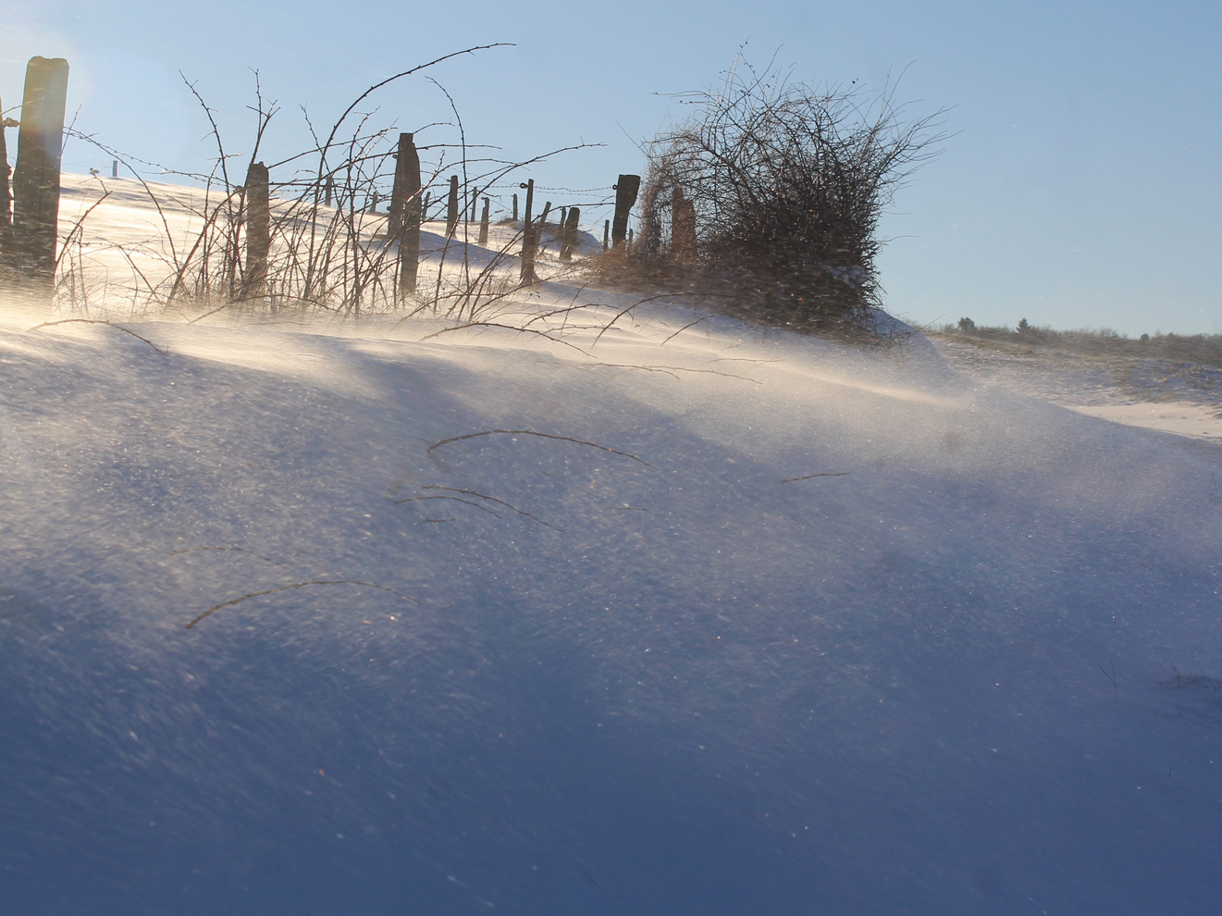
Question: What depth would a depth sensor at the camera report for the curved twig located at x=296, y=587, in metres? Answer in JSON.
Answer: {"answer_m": 1.76}

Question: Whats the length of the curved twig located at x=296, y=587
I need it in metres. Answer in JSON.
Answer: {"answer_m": 0.38}

